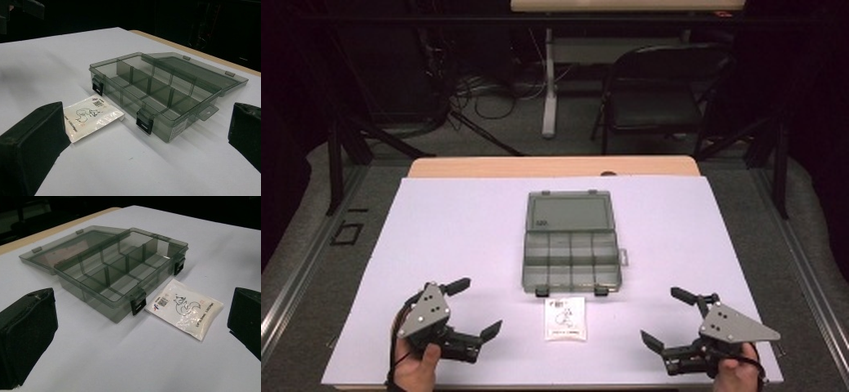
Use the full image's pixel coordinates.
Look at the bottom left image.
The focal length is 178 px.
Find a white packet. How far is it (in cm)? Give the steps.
Location: (184, 307)
Endpoints: (160, 293), (211, 322)
Size in pixels = √((211 - 160)² + (322 - 293)²) = 59 px
Physical size ≈ 8.0 cm
Distance = focal length · physical size / size in pixels = 178 · 8.0 / 59 = 24.1 cm
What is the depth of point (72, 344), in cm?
21.0
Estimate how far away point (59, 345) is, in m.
0.21
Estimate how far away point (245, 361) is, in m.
0.19
